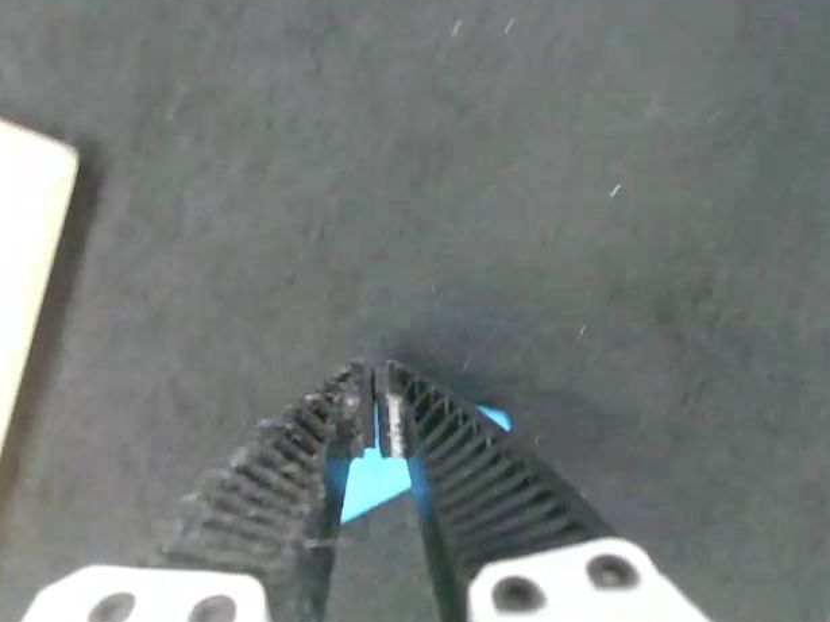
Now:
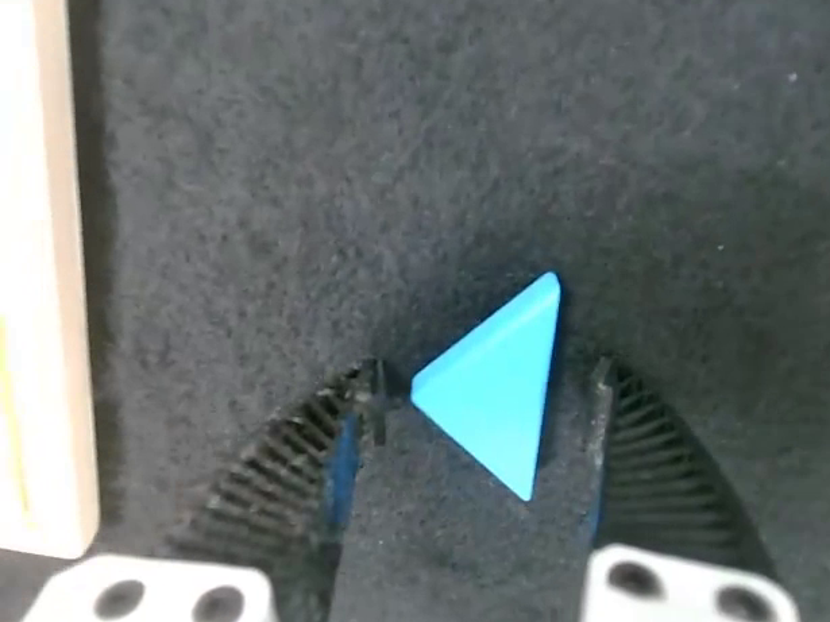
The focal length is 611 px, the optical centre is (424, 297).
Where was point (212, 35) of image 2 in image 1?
[188, 245]
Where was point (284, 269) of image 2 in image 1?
[200, 427]
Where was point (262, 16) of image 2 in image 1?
[231, 239]
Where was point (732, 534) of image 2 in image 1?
on the gripper
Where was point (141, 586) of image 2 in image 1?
on the gripper
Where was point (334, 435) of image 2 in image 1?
on the gripper
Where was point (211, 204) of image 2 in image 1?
[150, 367]
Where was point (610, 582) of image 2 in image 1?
on the gripper
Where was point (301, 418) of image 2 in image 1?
on the gripper
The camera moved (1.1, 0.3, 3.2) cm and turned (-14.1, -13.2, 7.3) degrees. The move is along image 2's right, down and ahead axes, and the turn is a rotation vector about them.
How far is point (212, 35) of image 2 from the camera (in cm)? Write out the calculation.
Match in image 1: (188, 245)
Lens distortion: small
With the camera's turn undone = (188, 245) rotated by (14.1, 13.2, -7.3) degrees = (318, 117)
Parallax in x = 318 - 212 = 106 px
Pixels from centre = 318 - 424 = -106 px
Depth = (focal length · move right - pixels from centre · move ahead) / parallax = (611 · 1.1 - (-106) · 3.2) / 106 = (672.1 - (-339.2)) / 106 = 1011.3 / 106 = 9.5 cm
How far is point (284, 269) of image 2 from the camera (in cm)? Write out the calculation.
Match in image 1: (200, 427)
Lens distortion: small
With the camera's turn undone = (200, 427) rotated by (14.1, 13.2, -7.3) degrees = (361, 288)
Parallax in x = 361 - 284 = 77 px
Pixels from centre = 361 - 424 = -63 px
Depth = (focal length · move right - pixels from centre · move ahead) / parallax = (611 · 1.1 - (-63) · 3.2) / 77 = (672.1 - (-201.6)) / 77 = 873.7 / 77 = 11.3 cm
